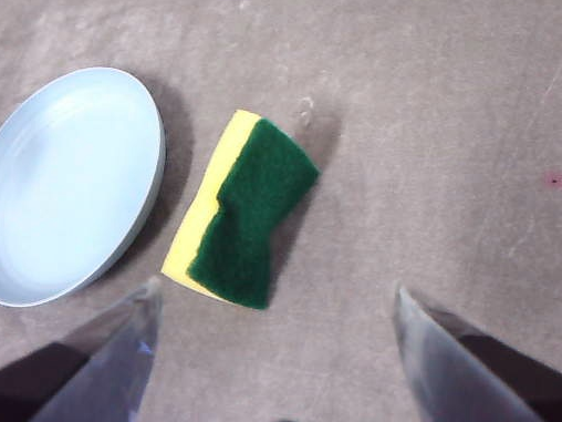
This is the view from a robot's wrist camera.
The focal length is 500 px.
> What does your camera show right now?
A yellow and green scouring sponge lies on a greyish-brown surface beside a round pale-blue dish, with my gripper's two fingers at the bottom edge.
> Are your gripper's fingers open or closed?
Open
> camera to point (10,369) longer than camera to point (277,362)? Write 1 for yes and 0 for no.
0
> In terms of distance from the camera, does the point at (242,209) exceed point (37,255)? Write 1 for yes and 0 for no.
0
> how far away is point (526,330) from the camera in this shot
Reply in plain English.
The z-distance from the camera to point (526,330) is 24.8 cm.
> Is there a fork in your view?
No, I don't see a fork.
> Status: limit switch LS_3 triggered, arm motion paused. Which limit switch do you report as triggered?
LS_3
